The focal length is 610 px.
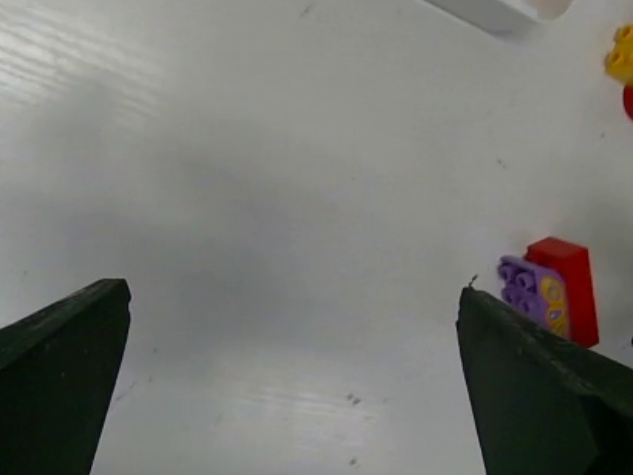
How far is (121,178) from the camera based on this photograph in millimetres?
279

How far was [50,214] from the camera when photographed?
27.1cm

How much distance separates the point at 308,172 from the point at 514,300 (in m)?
0.148

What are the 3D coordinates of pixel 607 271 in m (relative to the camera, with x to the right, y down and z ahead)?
(0.192, 0.022, 0.400)

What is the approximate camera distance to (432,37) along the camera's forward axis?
12.64 inches

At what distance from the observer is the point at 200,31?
0.913 ft

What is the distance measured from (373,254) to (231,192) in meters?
0.087

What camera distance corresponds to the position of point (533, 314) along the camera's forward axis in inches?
13.82

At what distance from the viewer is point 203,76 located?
28.3cm

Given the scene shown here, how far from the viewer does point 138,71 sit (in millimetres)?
272

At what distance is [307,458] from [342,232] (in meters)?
0.131

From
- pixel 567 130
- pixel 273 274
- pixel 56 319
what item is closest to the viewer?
pixel 56 319

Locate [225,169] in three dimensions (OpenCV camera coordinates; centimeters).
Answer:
(-4.4, -3.3, 29.6)

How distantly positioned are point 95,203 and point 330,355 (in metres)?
0.148

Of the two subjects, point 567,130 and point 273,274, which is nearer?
point 273,274

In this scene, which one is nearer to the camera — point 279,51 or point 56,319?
point 56,319

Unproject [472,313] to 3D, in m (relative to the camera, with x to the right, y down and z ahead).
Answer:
(0.034, 0.017, 0.134)

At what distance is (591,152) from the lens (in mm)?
376

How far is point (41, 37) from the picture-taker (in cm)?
25.6

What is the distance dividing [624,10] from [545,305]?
0.609 ft

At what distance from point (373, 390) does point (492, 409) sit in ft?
0.789

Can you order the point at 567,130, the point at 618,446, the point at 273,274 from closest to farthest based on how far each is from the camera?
the point at 618,446 → the point at 273,274 → the point at 567,130
